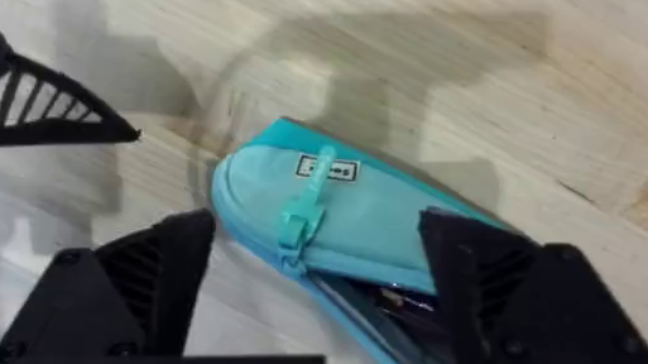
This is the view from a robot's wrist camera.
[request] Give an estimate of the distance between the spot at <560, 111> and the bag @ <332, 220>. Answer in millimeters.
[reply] 166
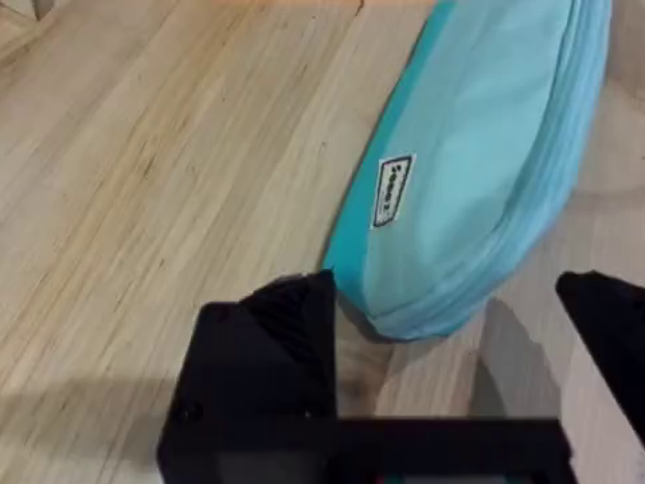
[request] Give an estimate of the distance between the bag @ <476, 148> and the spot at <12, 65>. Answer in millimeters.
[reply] 226
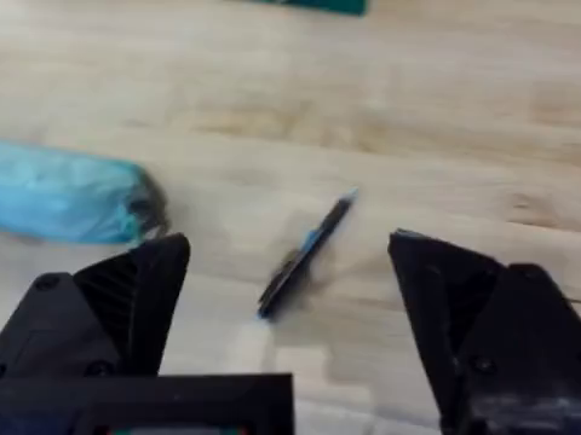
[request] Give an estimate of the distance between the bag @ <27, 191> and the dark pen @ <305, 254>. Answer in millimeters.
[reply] 227
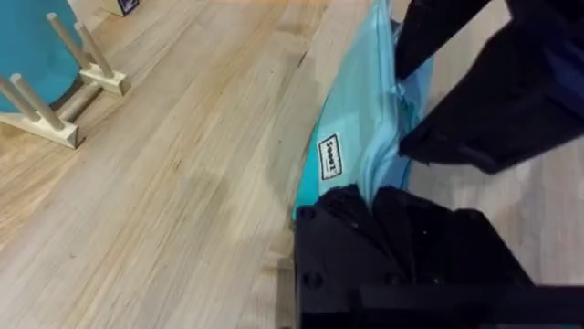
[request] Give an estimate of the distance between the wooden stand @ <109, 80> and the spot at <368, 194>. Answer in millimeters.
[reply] 263
